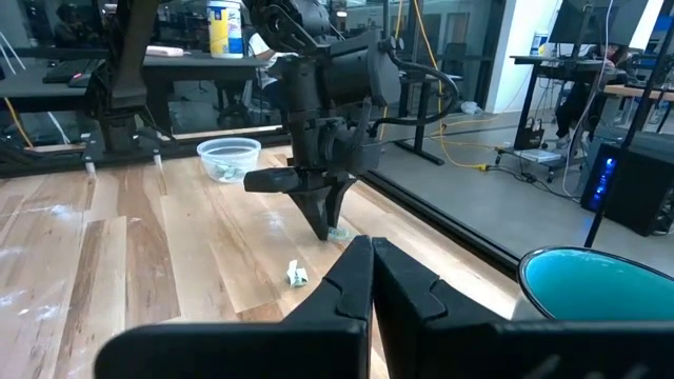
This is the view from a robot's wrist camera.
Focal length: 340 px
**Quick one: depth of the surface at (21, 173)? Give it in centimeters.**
~57.7 centimeters

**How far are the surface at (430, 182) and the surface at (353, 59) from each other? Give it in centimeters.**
~263.6 centimeters

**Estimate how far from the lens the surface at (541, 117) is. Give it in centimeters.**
~358.2 centimeters

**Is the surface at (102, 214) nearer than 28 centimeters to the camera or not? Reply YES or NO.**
NO

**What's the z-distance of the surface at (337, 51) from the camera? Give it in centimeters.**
~34.5 centimeters

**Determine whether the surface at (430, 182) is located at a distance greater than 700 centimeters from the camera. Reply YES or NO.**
NO

